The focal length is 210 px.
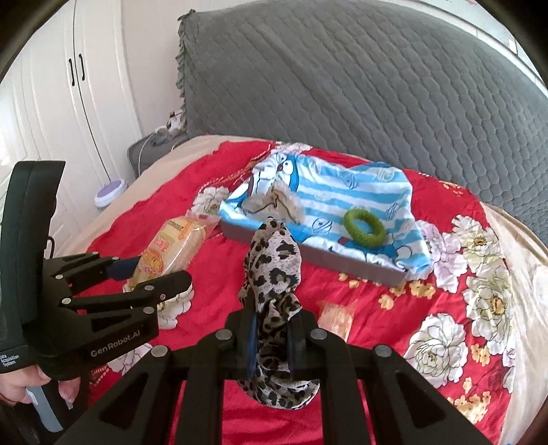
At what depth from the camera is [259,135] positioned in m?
0.673

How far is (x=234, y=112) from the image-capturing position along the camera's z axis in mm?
649

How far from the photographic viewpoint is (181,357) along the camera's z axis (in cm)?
6.5

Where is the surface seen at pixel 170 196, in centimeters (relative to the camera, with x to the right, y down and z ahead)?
(-22.3, -9.4, 41.4)

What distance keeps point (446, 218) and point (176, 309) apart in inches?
20.61

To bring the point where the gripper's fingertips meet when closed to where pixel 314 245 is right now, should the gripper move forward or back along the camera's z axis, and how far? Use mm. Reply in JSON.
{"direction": "forward", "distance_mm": 151}

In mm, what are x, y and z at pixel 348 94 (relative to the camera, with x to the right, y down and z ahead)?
(222, -423, 479)

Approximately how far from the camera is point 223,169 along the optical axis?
19.38 inches

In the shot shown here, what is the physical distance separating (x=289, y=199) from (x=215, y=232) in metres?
0.143

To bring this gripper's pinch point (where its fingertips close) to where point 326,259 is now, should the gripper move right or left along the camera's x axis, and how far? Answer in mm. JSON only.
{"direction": "right", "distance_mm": 74}

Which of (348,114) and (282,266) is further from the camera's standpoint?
(348,114)

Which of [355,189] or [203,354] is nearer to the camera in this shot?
[203,354]

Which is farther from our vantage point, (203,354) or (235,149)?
(235,149)

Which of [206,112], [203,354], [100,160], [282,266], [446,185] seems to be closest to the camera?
[203,354]

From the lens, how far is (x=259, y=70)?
0.524 m

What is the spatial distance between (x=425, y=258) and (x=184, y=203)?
43.6cm

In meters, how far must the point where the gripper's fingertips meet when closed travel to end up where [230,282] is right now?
0.177

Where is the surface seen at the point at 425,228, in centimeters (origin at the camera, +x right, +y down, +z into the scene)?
(28.8, -2.0, 32.0)

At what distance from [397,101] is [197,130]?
0.743 metres

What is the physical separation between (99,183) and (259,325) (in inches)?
62.34

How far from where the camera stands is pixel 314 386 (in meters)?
0.089

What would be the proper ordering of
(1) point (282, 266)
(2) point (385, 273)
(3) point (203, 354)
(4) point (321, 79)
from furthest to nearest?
(4) point (321, 79)
(2) point (385, 273)
(1) point (282, 266)
(3) point (203, 354)

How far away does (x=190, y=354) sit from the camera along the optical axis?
6.7 centimetres

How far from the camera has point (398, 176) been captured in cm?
34.3

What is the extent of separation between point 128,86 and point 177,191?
1.398 meters

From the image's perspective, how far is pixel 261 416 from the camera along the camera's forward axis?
0.161 metres

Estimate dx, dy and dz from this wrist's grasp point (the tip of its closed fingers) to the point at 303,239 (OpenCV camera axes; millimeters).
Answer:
(41, -36, 157)
